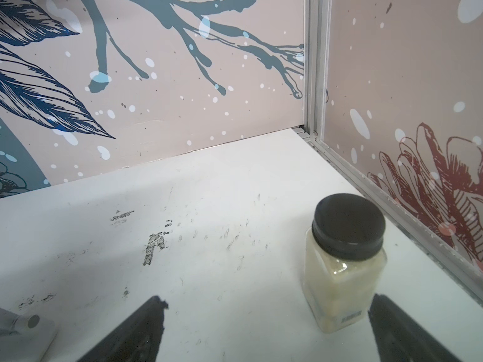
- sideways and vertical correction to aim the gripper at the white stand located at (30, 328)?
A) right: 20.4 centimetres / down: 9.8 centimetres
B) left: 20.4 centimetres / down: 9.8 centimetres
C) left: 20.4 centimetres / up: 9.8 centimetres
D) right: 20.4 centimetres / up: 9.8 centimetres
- B
